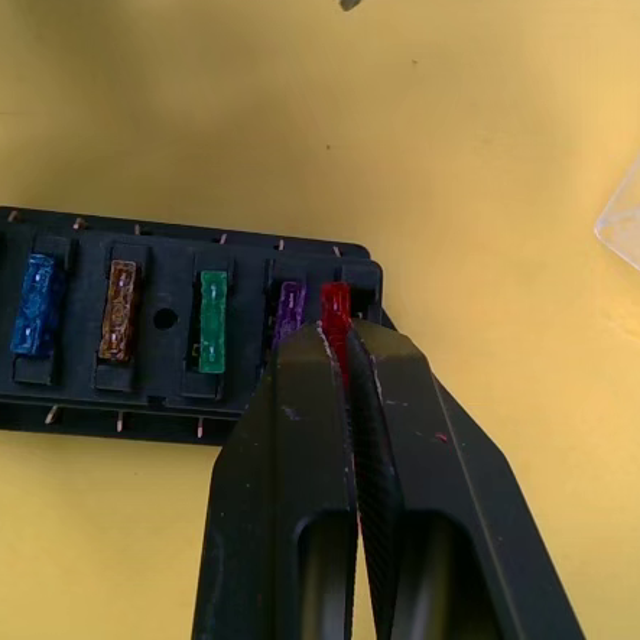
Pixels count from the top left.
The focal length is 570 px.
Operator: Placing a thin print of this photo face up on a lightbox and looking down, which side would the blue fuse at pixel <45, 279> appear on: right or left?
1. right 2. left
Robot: 2
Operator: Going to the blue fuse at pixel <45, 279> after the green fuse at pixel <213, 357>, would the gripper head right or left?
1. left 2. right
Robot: 1
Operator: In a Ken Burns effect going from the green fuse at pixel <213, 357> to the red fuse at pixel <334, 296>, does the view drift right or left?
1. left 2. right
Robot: 2
